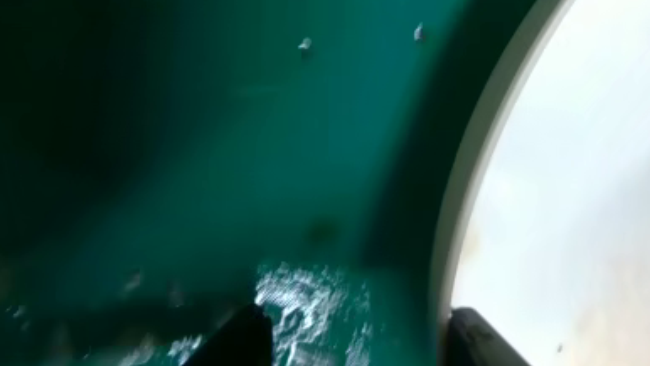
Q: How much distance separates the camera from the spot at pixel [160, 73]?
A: roughly 8.4cm
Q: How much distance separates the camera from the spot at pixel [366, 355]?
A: roughly 10.7cm
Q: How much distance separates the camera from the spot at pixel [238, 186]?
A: roughly 9.3cm
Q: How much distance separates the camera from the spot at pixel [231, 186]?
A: roughly 9.3cm
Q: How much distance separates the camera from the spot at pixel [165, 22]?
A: roughly 8.1cm
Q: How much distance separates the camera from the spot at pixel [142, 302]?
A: roughly 9.6cm
